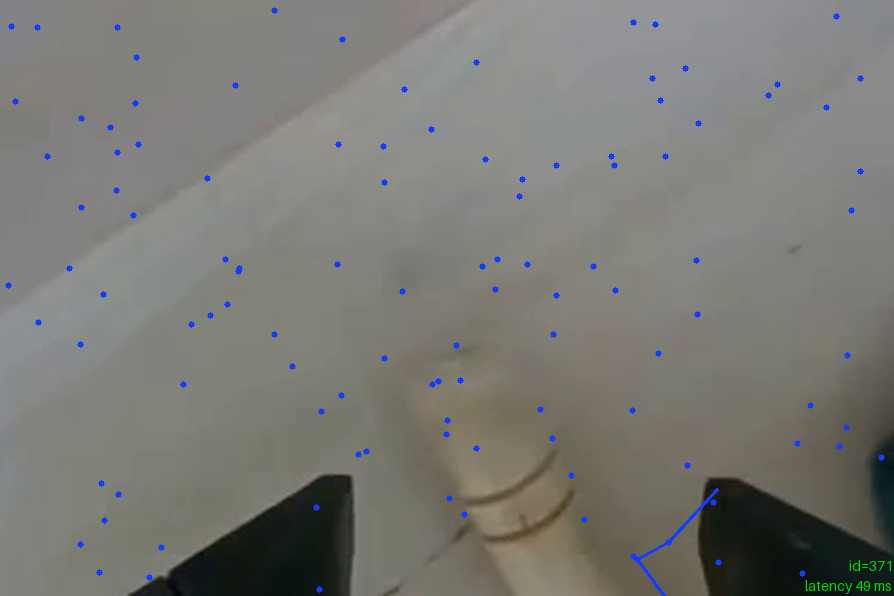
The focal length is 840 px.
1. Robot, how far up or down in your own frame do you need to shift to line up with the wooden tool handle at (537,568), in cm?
down by 2.3 centimeters
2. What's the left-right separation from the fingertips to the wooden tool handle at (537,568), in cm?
right by 0.5 centimeters
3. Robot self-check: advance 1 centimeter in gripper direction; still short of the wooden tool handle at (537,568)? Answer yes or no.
yes
